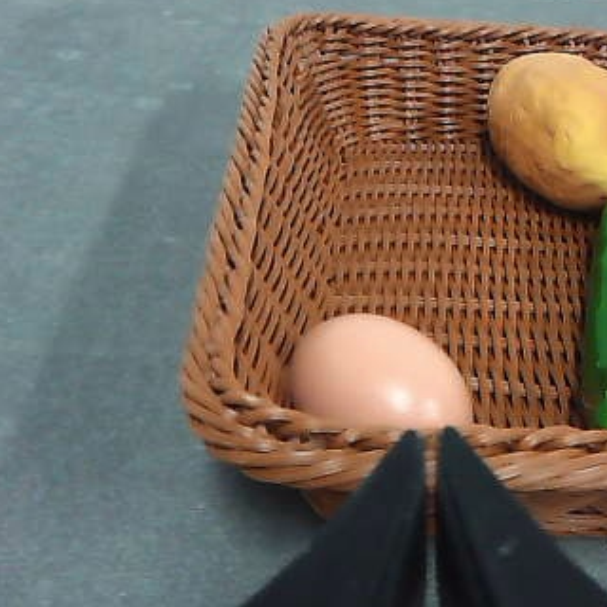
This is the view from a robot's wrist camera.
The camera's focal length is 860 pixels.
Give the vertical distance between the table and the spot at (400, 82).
The spot at (400, 82) is 4 cm above the table.

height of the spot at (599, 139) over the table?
Measured up from the table, the spot at (599, 139) is at 6 cm.

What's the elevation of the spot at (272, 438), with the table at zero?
Relative to the table, the height of the spot at (272, 438) is 6 cm.

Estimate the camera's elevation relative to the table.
The lens's height over the table is 21 cm.

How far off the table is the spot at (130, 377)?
Measured up from the table, the spot at (130, 377) is at 0 cm.

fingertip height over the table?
The tool tip's height over the table is 12 cm.

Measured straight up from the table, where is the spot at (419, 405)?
Relative to the table, the height of the spot at (419, 405) is 4 cm.

